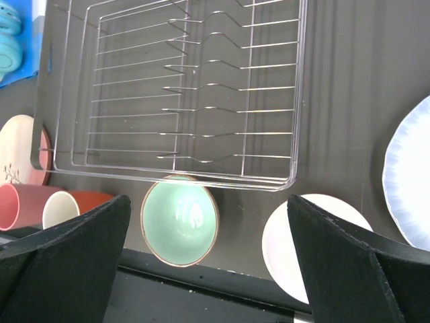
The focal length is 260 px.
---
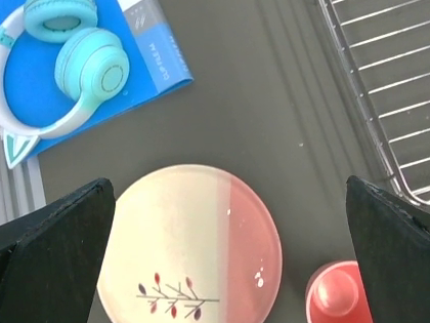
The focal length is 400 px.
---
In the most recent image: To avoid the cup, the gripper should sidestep left.
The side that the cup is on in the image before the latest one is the left.
